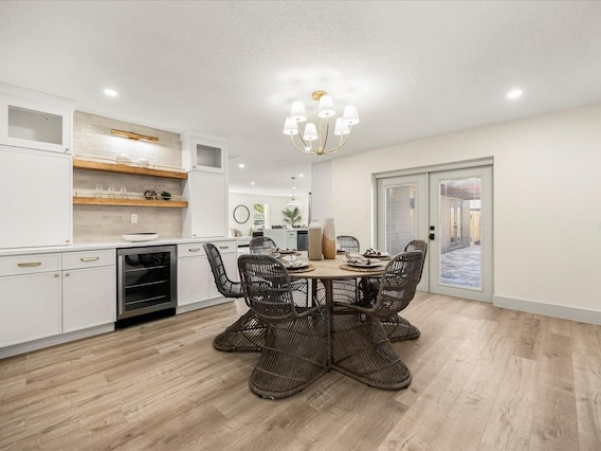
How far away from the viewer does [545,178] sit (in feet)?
11.2

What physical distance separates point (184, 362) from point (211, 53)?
2.44 metres

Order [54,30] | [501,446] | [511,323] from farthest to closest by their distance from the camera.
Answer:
[511,323] > [54,30] > [501,446]

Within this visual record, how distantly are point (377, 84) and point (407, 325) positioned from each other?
2.40m

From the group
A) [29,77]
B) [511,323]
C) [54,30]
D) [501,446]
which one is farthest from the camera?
[511,323]

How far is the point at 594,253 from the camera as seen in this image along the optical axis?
123 inches

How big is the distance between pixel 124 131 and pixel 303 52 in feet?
8.80

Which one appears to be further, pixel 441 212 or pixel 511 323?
pixel 441 212

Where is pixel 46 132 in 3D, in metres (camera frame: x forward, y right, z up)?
(2.93, -2.63, 0.96)

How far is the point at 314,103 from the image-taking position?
300 centimetres

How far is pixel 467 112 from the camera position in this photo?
11.0 feet

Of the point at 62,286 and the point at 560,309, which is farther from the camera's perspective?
the point at 560,309

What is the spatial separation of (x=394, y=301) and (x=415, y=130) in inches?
115

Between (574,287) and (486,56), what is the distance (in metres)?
2.82

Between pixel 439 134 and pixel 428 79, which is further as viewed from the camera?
pixel 439 134

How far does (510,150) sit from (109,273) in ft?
16.2

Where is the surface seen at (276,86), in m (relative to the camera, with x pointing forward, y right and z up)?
(2.66, -0.22, 1.30)

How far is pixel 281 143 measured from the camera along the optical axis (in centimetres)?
462

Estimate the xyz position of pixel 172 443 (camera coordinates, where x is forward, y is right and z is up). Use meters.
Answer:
(1.47, -0.66, -1.12)

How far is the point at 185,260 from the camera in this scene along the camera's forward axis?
3.54 metres

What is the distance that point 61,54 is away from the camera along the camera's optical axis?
217 centimetres

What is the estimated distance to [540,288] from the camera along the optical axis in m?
3.46

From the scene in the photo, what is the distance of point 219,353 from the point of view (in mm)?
2473
